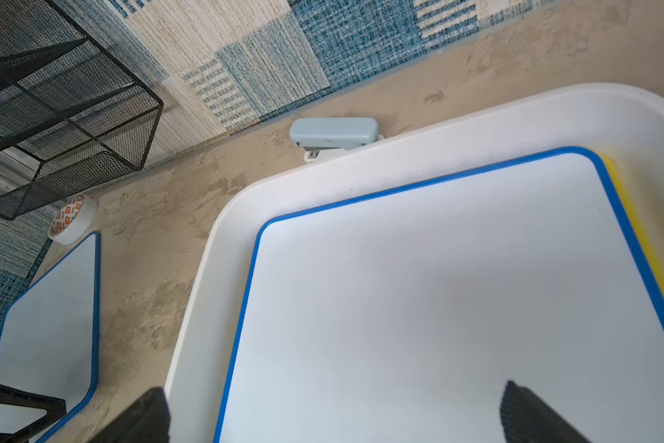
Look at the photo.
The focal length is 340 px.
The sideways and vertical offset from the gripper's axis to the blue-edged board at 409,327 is 5.1 cm to the right and 9.3 cm down.
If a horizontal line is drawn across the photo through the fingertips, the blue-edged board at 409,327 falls above it.
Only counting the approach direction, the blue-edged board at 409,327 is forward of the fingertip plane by 13.1 cm.
